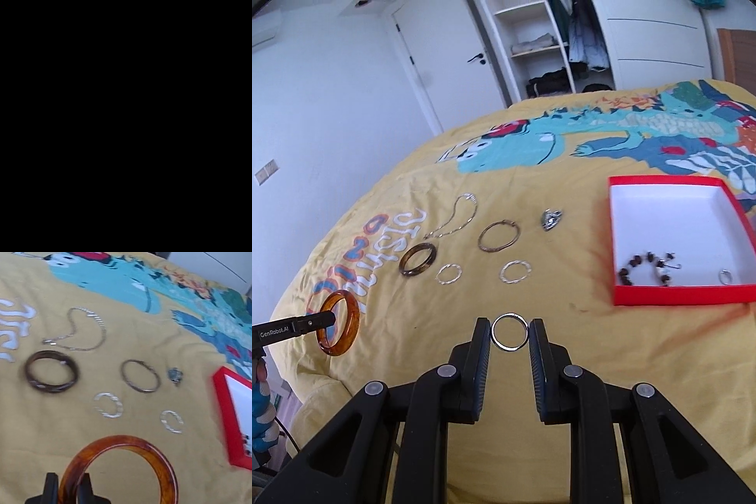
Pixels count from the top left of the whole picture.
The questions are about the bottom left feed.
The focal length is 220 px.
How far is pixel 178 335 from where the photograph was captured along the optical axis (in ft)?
1.720

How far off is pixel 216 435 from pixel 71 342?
28.9 cm

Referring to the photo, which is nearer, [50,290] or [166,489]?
[166,489]

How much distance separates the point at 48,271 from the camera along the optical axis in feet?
1.678

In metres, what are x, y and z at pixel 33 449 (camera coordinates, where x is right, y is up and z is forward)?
(-0.093, -0.072, 0.202)

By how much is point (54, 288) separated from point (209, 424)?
413mm

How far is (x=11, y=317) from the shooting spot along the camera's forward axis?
330 millimetres

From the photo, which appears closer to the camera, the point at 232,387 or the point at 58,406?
the point at 58,406

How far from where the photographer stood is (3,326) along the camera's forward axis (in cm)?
30.8

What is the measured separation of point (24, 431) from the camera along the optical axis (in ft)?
0.691

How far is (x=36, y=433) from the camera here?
21.6cm

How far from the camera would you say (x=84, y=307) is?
438 mm

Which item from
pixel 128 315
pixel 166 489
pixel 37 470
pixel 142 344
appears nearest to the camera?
pixel 166 489

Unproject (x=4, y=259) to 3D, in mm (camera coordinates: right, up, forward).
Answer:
(-303, 354, 492)

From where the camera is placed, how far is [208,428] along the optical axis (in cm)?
35.5

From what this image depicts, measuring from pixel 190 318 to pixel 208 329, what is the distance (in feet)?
0.230

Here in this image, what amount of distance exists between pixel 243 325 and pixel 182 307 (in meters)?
0.479
